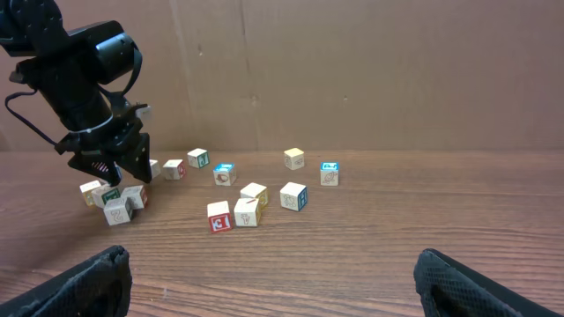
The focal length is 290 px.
Please work out how wide the white cube @ (x=248, y=207) is. Use centimeters. Spell it out.
four centimetres

Can you tell whether the pale wooden cube @ (x=294, y=190) is broader than 1.8 centimetres? Write 1 for yes and 0 for no.
1

What is the distance between the white cube @ (x=248, y=207) and the pale wooden cube @ (x=294, y=190), measured point to point in centimeters? Spell it out.
eight centimetres

